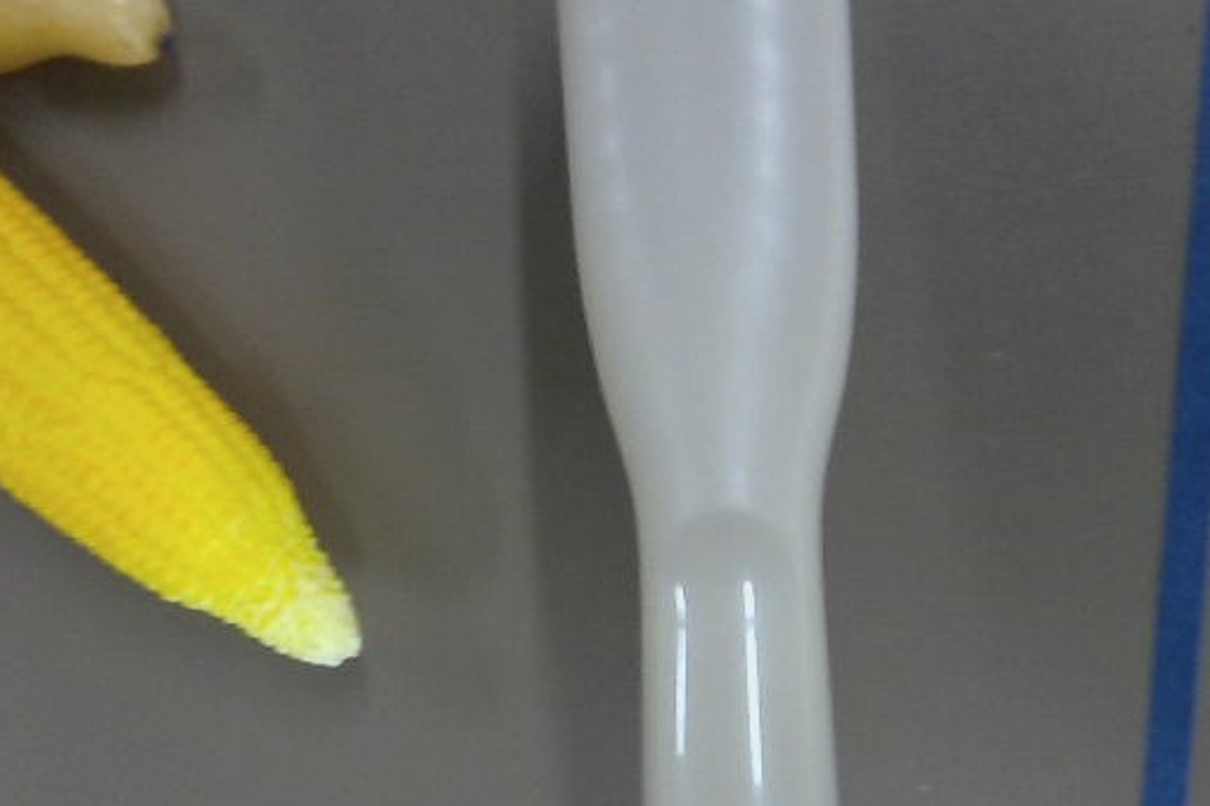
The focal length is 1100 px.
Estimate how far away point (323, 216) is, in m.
0.254
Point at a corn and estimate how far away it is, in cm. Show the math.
Pixel: (15, 349)
Opposite edges: (0, 485), (152, 325)
Size in the image = sqrt((152 - 0)**2 + (485 - 325)**2) = 221 px
True size ~ 4.5 cm
Distance from the camera = focal length * true size / size in the image = 1100 * 4.5 / 221 = 22.4 cm
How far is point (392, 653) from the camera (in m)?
0.266
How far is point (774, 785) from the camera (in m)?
0.131
